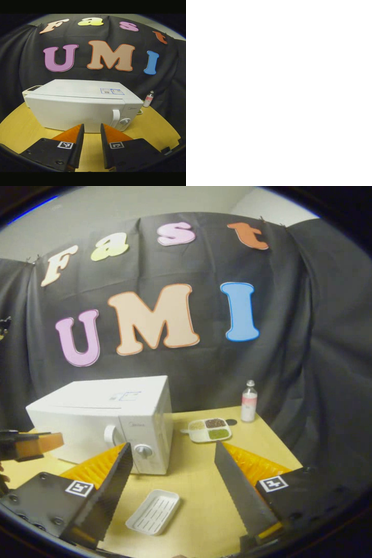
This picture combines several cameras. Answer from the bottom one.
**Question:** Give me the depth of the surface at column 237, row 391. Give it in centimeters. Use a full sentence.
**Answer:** In this image, the depth of the surface at column 237, row 391 is roughly 74.2 centimeters.

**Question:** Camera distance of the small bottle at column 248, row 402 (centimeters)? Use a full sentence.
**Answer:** Measured from the camera, the small bottle at column 248, row 402 is 60.3 centimeters away.

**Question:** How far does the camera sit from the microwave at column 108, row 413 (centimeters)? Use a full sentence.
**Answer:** Measured from the camera, the microwave at column 108, row 413 is 32.0 centimeters away.

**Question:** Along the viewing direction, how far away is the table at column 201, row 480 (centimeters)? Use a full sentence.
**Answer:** Seen from the camera, the table at column 201, row 480 lies at a depth of 35.1 centimeters.

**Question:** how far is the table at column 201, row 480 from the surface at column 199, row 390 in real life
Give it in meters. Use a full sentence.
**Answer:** The real-world distance between the surface at column 199, row 390 and the table at column 201, row 480 is approximately 0.453 meters.

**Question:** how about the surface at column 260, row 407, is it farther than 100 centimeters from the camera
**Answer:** No

